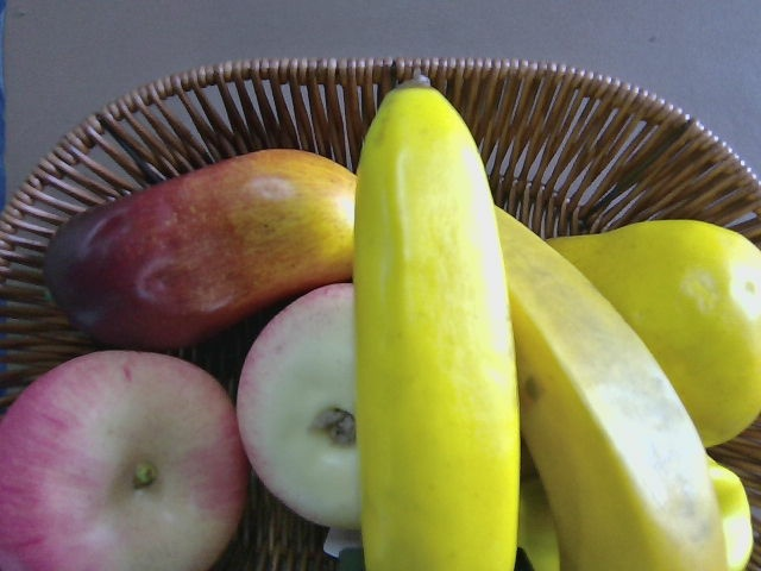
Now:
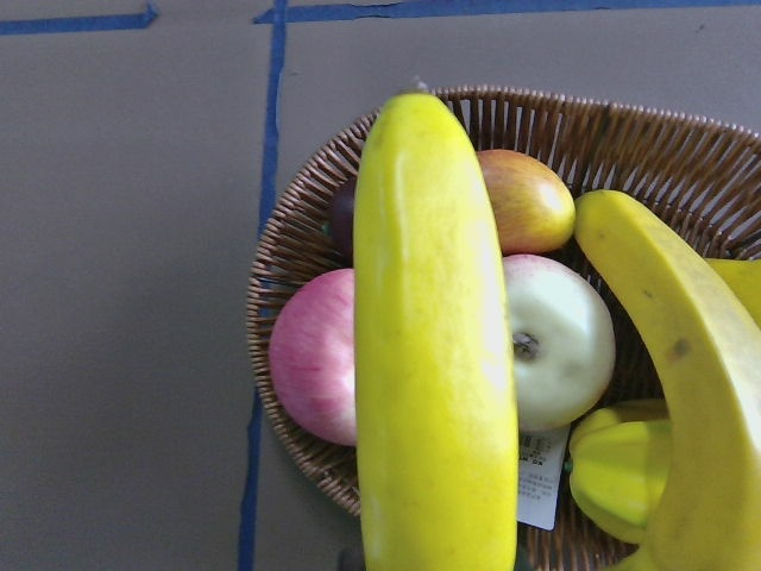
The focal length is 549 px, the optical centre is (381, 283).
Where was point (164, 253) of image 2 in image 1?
out of view
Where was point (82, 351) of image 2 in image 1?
out of view
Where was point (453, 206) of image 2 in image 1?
moved
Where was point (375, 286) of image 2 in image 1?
moved
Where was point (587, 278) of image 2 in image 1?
hidden
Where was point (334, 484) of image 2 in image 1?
out of view
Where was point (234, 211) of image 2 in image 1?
out of view
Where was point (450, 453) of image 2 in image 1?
moved
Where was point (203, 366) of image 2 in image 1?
out of view
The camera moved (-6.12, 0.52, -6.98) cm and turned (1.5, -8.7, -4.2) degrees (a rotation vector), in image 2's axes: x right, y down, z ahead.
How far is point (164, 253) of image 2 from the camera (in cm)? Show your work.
In image 1: out of view, so can't triangulate
Depth ~ 35.2 cm
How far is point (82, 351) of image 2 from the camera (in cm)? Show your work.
In image 1: out of view, so can't triangulate
Depth ~ 35.9 cm
